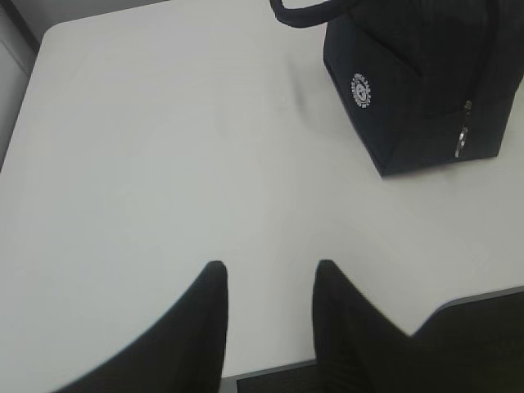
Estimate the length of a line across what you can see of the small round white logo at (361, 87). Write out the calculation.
True span: about 3.4 cm
Edges: (361, 74), (361, 106)
Span in pixels = 106 - 74 = 32 px
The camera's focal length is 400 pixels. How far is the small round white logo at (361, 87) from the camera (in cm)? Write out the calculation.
Distance from the camera = focal length * true span / span in pixels = 400 * 3.4 / 32 = 42.5 cm
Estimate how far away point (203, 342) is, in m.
0.081
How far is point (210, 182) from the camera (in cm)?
43.9
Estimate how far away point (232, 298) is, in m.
0.355
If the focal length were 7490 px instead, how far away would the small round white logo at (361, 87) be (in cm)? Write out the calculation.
Distance from the camera = focal length * true span / span in pixels = 7490 * 3.4 / 32 = 795.8 cm
